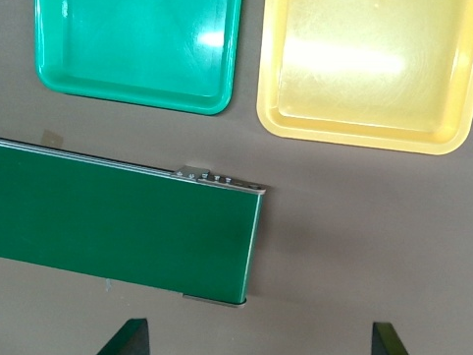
**In the end effector's frame, what displacement reaches the yellow tray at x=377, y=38?
1. 4.9 inches to the left, 8.4 inches down, 13.1 inches forward
2. 4.9 inches to the right, 8.4 inches down, 13.1 inches forward
3. 4.9 inches to the left, 8.4 inches up, 13.1 inches forward
4. 4.9 inches to the right, 8.4 inches up, 13.1 inches forward**
4

